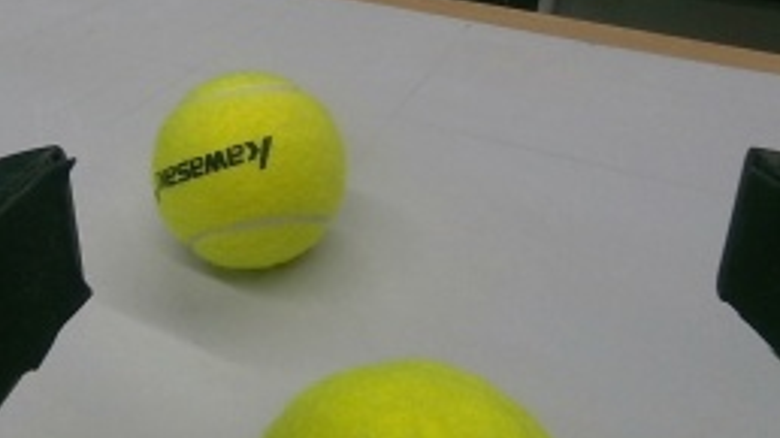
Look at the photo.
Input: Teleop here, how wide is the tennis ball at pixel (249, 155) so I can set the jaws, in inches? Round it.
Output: Probably around 2 inches.
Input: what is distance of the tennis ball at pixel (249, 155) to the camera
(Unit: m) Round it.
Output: Around 0.19 meters.
